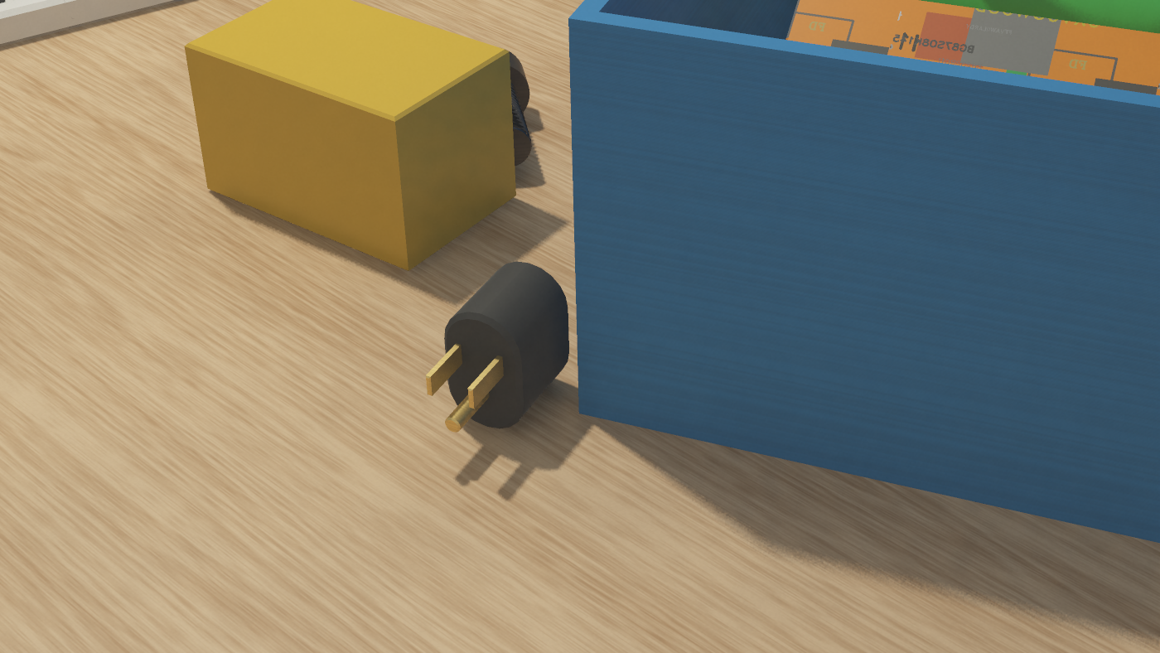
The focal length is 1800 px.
In this picture, how far from the camera is the charger at column 504, row 347 (mm)? -> 475 millimetres.
Tell me the distance from the viewpoint to the block at column 355, row 123. Use mm. -> 539 millimetres.
How long would a straight line from the charger at column 504, row 347 to the block at column 355, row 123 be (mm)? -> 104 millimetres.
What depth does the camera see the point at column 785, row 123 at (mm)? -> 425 millimetres.
How much farther into the scene does the point at column 1039, row 2 lie than the point at column 1046, row 377 (mm)? -> 147 millimetres.
What depth does the camera see the point at column 679, row 312 at (mm)? -> 467 millimetres.
Report the depth value at the point at column 936, row 60. Use mm. -> 488 millimetres.
how far away is the point at column 687, row 366 from the camera in this shot
Use mm. -> 476 millimetres.
